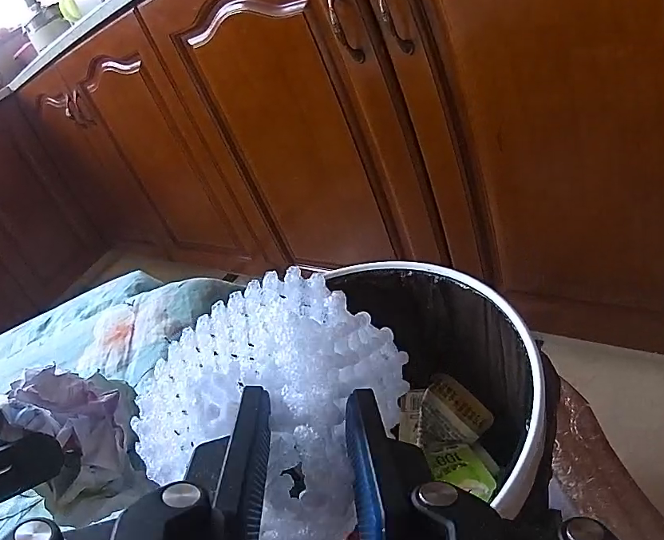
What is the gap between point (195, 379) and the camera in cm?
13.4

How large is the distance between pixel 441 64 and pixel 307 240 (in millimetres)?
490

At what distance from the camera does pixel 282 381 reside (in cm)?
12.6

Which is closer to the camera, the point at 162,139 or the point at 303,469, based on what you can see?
the point at 303,469

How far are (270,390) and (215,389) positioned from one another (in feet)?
0.054

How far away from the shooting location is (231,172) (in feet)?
3.107

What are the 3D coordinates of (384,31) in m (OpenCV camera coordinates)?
(0.069, -0.298, 0.565)

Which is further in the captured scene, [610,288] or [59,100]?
[59,100]

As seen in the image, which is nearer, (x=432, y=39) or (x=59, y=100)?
(x=432, y=39)

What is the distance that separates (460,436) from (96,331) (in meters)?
0.325

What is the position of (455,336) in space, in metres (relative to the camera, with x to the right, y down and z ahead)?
(0.077, 0.041, 0.299)

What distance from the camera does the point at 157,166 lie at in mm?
1098

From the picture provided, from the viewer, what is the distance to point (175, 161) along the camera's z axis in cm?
103.7

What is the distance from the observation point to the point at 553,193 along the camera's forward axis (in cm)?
60.0

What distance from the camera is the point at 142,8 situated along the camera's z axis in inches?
29.30

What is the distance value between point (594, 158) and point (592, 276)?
19.4 centimetres

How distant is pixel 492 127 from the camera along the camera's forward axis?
0.588 m

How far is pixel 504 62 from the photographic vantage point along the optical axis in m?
0.515

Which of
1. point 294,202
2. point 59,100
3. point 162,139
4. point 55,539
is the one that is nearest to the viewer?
point 55,539

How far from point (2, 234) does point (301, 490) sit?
1.649 m

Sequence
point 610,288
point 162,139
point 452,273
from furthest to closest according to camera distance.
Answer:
point 162,139
point 610,288
point 452,273

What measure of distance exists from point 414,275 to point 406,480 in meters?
0.212

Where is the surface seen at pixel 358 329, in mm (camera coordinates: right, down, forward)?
(7, 16, 132)
